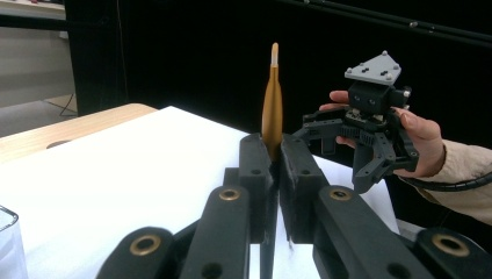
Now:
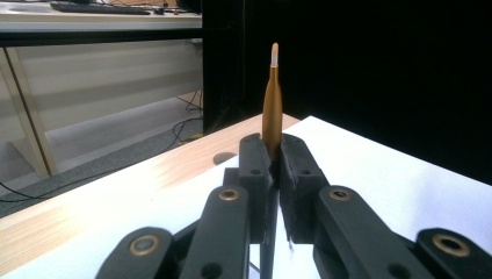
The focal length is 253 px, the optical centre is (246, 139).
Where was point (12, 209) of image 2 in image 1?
out of view
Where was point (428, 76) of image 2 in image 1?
[285, 77]
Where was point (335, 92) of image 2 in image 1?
[216, 92]
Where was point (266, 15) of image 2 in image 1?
[144, 15]
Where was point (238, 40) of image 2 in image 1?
[114, 38]
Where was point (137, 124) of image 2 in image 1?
out of view
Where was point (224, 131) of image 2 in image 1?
[71, 122]
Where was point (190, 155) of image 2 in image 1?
[17, 145]
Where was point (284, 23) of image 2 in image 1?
[163, 25]
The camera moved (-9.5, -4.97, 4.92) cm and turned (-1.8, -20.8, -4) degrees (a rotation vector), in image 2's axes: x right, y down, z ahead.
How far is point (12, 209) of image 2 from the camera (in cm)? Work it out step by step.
Match in image 1: out of view, so can't triangulate
Depth: about 108.4 cm
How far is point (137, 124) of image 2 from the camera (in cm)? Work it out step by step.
Match in image 1: out of view, so can't triangulate
Depth: about 171.7 cm
